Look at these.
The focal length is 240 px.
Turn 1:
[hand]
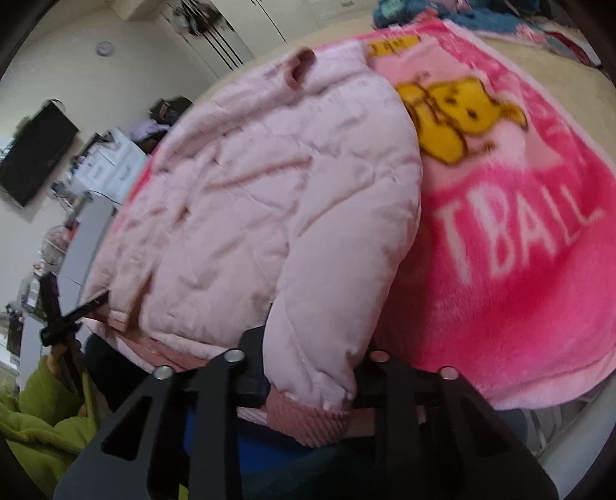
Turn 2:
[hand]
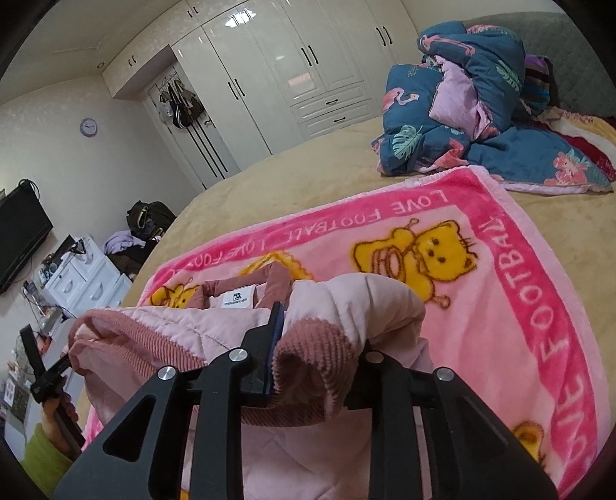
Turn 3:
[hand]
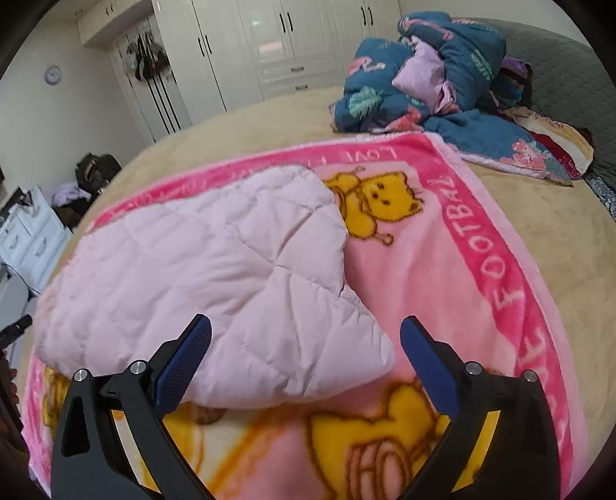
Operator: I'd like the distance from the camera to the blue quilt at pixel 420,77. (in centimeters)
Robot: 50.4 cm
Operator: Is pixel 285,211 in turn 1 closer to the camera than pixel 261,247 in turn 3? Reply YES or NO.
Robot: YES
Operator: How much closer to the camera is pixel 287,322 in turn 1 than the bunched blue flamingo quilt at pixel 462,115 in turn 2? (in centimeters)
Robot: 40.7 cm
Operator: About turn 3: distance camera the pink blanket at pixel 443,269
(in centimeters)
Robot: 25.1 cm
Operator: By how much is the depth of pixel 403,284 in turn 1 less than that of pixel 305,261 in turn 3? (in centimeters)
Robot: 7.2 cm
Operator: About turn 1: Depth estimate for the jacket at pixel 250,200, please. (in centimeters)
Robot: 19.3 cm
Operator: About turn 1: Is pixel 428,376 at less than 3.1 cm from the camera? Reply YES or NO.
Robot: NO
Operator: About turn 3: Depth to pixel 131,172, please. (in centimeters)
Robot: 89.8 cm
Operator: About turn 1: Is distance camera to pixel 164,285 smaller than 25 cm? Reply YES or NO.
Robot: YES
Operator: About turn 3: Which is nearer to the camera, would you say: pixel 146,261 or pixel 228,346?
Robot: pixel 228,346
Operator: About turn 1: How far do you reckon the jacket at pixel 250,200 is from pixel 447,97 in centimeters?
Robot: 24.5 cm
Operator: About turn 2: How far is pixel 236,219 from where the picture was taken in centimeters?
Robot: 86.0 cm
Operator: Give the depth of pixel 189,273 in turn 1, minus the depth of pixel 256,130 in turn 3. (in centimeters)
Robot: -63.8 cm
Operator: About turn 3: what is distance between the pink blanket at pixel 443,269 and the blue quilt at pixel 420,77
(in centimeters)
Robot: 63.2 cm
